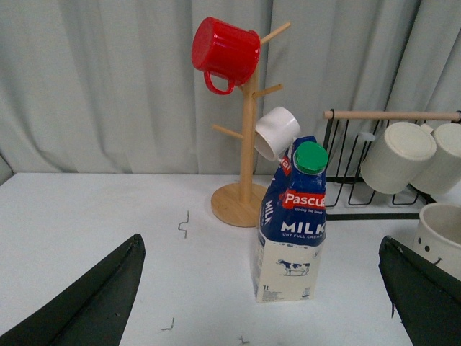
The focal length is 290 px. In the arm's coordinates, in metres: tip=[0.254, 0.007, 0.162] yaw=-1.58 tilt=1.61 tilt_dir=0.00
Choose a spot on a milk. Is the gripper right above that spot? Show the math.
Milk: pixel (292, 238)
Going straight down, the gripper lands: below the picture
Gap right in the picture ~ 0.059 m
Gap up in the picture ~ 0.152 m
Picture right, in the arm's axes = (cos(yaw), sin(yaw)) = (cos(-1.58), sin(-1.58)) = (-0.009, -1.000)
Picture up, in the arm's axes = (-sin(yaw), cos(yaw)) = (1.000, -0.009)
Move = gap right * picture right + gap up * picture up = 0.059 * (-0.009, -1.000) + 0.152 * (1.000, -0.009) = (0.151, -0.060) m
New position = tip + move = (0.254, 0.007) + (0.151, -0.060) = (0.405, -0.053) m
Length of the move = sqrt(0.151**2 + (-0.060)**2) = 0.162 m
Lined up (within 0.02 m)? 0.162 >= 0.02, so no
